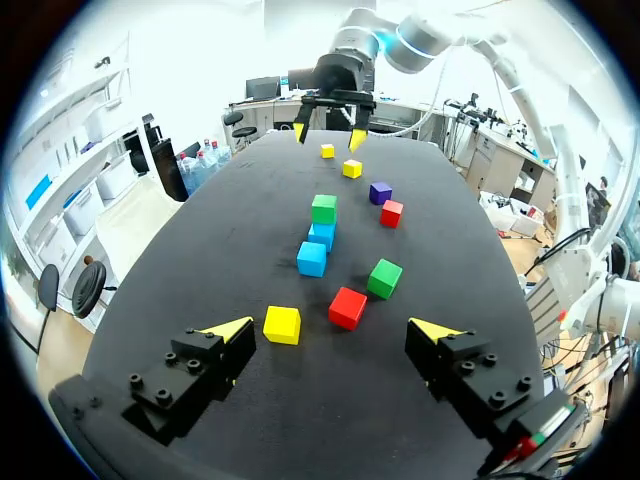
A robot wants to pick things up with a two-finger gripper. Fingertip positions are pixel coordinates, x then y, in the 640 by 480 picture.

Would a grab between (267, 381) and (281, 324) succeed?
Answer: No

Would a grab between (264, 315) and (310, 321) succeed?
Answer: Yes

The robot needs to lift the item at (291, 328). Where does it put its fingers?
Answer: [[261, 326], [309, 331]]

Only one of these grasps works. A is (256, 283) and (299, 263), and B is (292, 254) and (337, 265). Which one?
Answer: B

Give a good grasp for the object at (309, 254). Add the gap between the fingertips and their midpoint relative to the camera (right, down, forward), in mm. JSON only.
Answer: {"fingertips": [[293, 260], [332, 266]], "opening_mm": 53, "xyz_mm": [-22, 25, 270]}

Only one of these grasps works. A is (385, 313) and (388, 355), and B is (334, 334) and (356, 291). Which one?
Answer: B

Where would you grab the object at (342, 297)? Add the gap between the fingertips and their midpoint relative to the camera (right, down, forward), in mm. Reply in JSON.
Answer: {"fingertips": [[325, 303], [368, 321]], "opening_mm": 52, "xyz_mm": [19, 74, 222]}

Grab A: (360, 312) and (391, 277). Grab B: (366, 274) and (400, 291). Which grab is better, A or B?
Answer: B

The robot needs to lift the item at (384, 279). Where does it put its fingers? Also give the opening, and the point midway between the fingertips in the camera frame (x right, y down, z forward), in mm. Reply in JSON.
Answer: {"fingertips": [[364, 274], [401, 292]], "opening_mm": 51, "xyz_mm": [65, 47, 249]}

